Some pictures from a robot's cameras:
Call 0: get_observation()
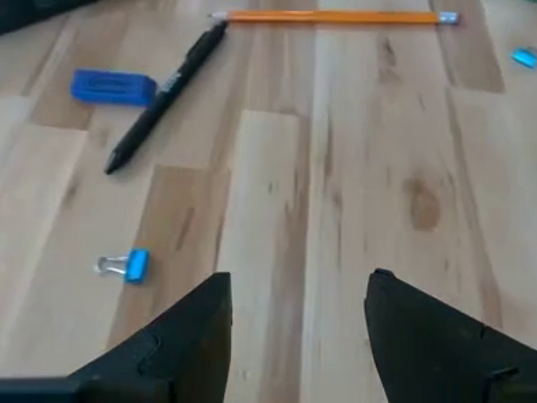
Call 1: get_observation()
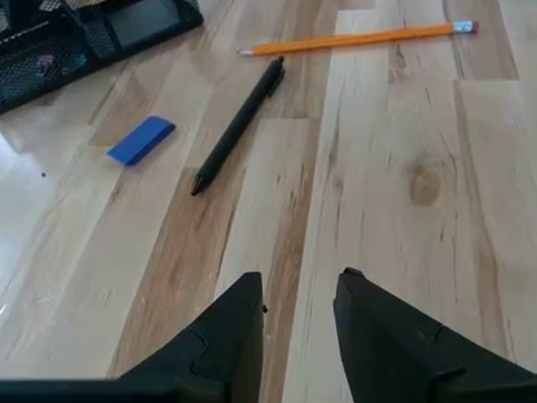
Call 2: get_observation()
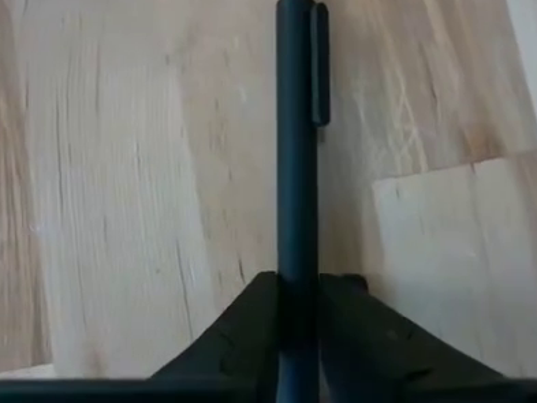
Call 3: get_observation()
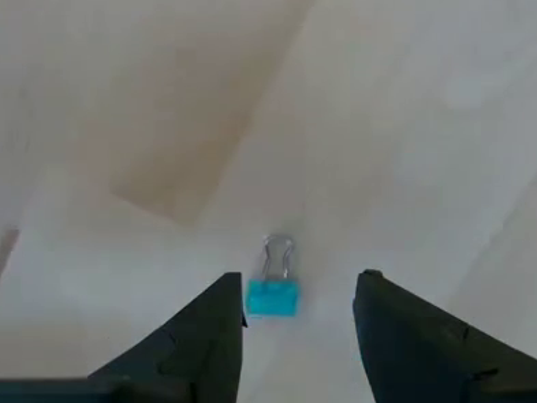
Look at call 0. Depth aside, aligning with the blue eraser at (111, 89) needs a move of 0.103 metres to the left and 0.037 metres up.
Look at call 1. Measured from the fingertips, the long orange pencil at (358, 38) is 0.292 metres away.
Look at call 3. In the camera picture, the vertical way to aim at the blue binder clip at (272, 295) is down.
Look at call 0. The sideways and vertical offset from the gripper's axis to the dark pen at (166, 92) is 0.071 metres to the left and 0.035 metres up.
